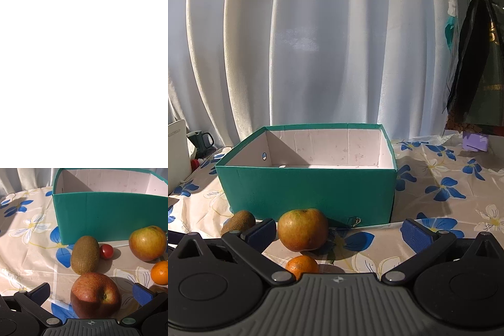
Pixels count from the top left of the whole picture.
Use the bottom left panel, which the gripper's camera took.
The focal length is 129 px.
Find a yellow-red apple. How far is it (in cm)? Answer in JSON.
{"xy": [147, 243], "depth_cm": 18.8}
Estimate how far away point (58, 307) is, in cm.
17.4
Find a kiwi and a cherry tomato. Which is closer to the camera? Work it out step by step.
Kiwi: pixel (84, 254), depth: about 19.4 cm
Cherry tomato: pixel (106, 251), depth: about 22.1 cm
Depths: 19.4 < 22.1
Answer: kiwi
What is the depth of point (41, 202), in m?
0.363
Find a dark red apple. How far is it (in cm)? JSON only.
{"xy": [95, 295], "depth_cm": 13.6}
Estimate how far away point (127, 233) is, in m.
0.247
